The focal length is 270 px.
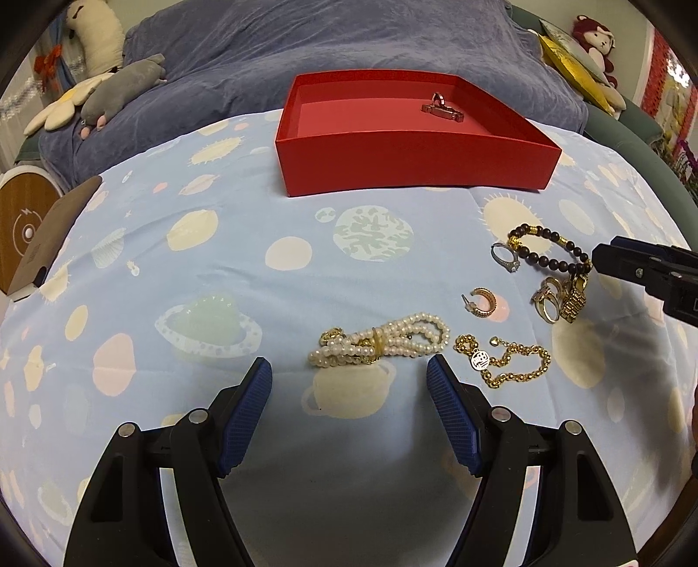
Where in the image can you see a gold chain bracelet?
(506, 362)

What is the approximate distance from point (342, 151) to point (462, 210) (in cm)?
9.7

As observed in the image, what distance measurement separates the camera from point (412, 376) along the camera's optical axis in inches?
4.76

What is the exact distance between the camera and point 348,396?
4.60 inches

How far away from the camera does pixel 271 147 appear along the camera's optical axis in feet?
0.793

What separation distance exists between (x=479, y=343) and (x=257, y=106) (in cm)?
79.6

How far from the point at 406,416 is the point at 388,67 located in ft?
2.774

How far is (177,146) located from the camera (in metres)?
0.269

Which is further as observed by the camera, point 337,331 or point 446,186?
point 446,186

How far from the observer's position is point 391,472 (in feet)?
0.319

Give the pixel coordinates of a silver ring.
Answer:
(506, 257)

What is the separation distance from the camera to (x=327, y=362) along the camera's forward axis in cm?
12.3

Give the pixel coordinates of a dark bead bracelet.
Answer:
(545,253)

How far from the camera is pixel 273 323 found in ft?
0.450

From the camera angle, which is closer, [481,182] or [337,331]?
[337,331]

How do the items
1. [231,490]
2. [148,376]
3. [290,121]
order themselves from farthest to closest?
[290,121]
[148,376]
[231,490]

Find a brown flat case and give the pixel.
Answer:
(47,244)

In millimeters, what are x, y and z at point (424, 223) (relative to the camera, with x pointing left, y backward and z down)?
(-50, -175, -47)

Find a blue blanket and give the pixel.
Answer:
[349, 39]

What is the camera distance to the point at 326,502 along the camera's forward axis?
9.0 cm

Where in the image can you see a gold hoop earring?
[482,300]

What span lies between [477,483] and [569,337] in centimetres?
10.4

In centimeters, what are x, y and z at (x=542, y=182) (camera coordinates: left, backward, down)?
(-17.9, -19.0, -10.4)
